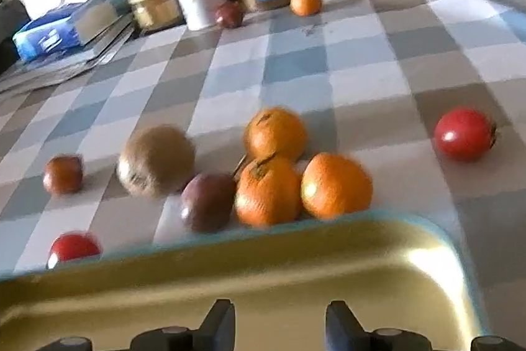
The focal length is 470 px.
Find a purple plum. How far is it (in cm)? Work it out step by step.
Pixel: (207, 201)
Endpoints: (181, 203), (233, 203)
Span in the image = 233 - 181 = 52 px
Physical span ≈ 3.2 cm
Depth = focal length · physical span / span in the image = 470 · 3.2 / 52 = 28.9 cm
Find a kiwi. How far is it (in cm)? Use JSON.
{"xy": [156, 161], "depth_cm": 30.0}
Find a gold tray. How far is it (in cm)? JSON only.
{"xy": [449, 262], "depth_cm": 19.6}
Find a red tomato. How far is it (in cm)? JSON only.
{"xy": [75, 248], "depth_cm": 27.0}
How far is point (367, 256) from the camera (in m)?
0.230
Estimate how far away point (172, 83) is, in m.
0.481
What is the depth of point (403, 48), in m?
0.409
